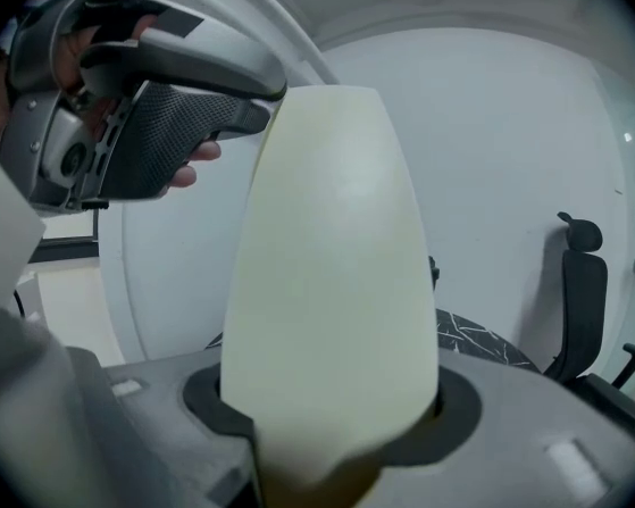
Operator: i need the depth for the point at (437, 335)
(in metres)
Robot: Approximately 0.399 metres.
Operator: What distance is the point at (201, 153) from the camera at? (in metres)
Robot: Approximately 0.106 metres.
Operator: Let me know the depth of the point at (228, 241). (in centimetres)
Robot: Approximately 103.2 centimetres.
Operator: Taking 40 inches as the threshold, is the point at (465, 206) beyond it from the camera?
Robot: No.
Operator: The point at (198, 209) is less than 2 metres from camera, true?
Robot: Yes.
